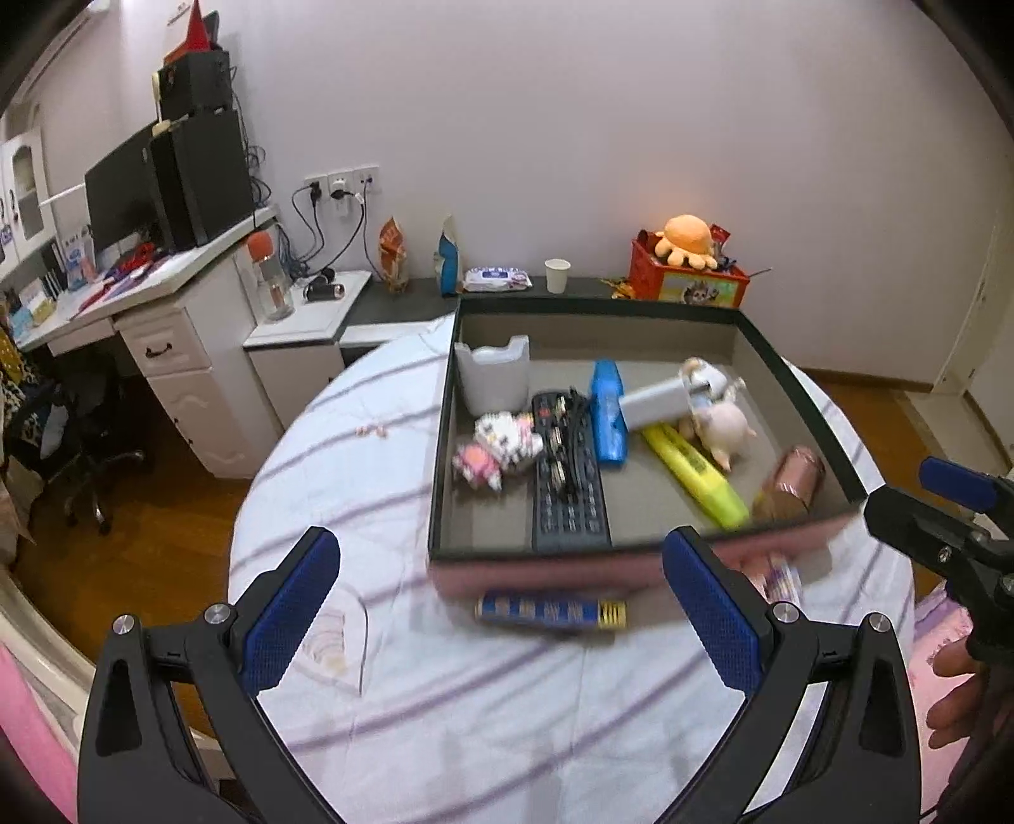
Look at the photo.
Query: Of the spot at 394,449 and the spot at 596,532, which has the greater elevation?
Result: The spot at 596,532
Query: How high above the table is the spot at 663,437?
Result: Approx. 1.8 centimeters
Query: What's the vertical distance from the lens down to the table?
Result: Approx. 21.3 centimeters
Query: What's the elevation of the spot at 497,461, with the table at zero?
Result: Approx. 2.3 centimeters
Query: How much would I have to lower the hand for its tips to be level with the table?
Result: Approx. 9.7 centimeters
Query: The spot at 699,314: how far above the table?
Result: Approx. 5.2 centimeters
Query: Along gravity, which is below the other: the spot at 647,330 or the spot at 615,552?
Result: The spot at 647,330
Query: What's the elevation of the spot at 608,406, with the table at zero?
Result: Approx. 2.1 centimeters
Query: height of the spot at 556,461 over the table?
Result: Approx. 2.1 centimeters
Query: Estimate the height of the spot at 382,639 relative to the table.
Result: Approx. 0.0 centimeters
